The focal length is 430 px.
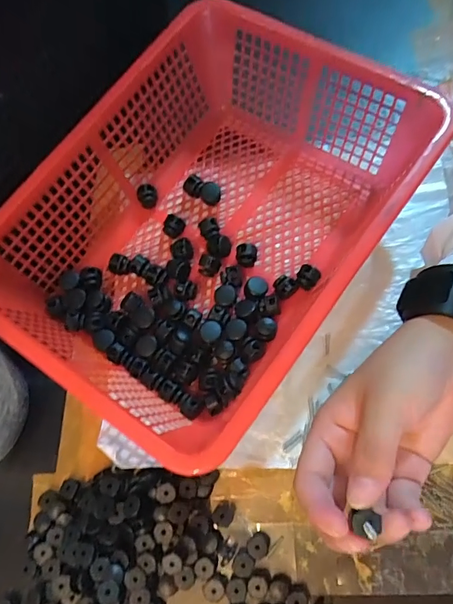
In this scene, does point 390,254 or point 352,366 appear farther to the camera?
point 390,254

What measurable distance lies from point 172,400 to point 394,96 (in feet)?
0.870

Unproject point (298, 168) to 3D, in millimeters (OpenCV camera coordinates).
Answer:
(62, -113, 383)

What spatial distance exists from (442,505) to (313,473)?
0.113 metres

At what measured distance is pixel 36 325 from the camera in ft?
1.028

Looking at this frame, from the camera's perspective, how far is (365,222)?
13.77 inches

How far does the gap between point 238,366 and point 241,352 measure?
12mm

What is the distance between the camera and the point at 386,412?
0.214m

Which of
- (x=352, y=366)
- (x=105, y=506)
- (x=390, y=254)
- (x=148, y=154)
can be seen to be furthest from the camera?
(x=148, y=154)

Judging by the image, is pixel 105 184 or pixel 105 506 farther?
pixel 105 184

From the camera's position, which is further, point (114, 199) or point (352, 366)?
point (114, 199)

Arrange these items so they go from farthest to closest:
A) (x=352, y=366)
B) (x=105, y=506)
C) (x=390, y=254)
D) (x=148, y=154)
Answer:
(x=148, y=154)
(x=390, y=254)
(x=352, y=366)
(x=105, y=506)

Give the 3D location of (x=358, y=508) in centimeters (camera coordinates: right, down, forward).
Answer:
(6.0, 9.4, 18.5)

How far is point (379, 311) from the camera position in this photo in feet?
1.069

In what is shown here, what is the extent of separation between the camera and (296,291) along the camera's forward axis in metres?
0.327

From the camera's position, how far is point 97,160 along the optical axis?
0.341 metres

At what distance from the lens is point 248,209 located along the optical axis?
369mm

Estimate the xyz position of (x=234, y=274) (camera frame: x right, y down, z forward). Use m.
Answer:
(0.006, -0.021, 0.339)

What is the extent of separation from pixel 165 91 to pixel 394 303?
24.5cm

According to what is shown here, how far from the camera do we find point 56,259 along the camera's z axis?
345 mm

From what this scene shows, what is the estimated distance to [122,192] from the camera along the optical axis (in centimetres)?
36.9

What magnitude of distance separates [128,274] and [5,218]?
0.093 metres

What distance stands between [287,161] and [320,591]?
331 millimetres
